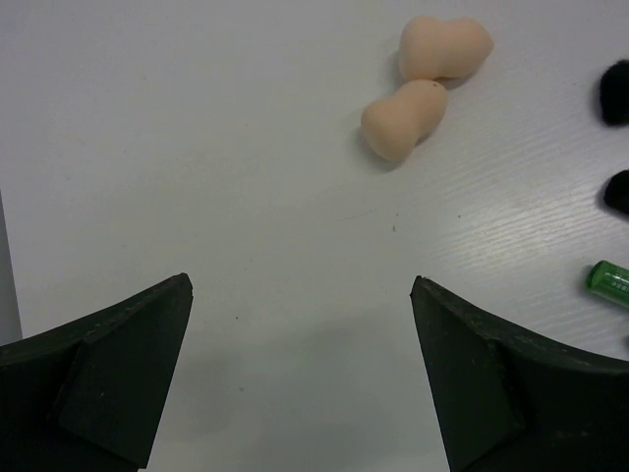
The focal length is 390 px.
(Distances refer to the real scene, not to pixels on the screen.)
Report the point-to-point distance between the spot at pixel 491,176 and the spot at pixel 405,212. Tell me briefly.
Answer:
5.8 cm
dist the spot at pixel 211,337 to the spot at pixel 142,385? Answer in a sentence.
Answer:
They're about 16.5 cm apart.
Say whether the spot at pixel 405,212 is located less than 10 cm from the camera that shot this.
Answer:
Nope
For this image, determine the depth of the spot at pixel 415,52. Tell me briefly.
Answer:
About 23.1 cm from the camera.
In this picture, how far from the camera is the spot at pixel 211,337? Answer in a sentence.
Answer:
The camera is 26.9 cm from the spot at pixel 211,337.
